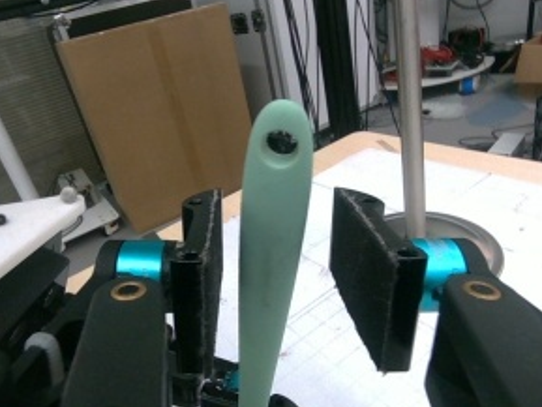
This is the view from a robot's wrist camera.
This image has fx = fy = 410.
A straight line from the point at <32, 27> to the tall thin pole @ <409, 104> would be 2.37m long.
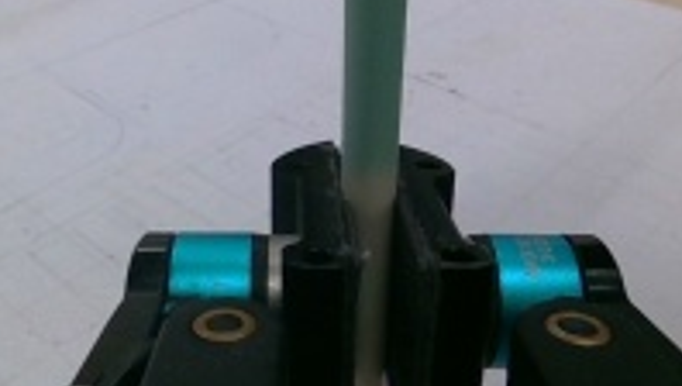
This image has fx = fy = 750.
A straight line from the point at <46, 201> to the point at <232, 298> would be 0.25m long.
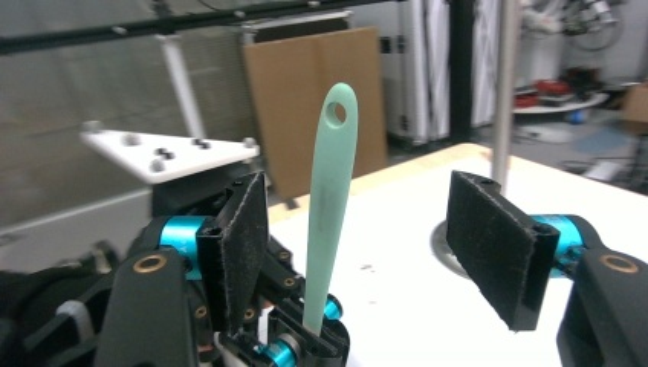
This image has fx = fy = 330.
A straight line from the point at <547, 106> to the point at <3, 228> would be 3.92m long.
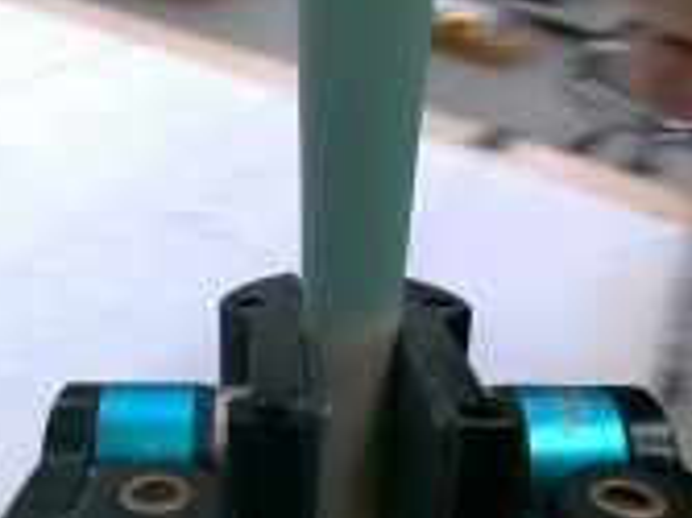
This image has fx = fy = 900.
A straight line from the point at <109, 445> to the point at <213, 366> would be 0.25m long.
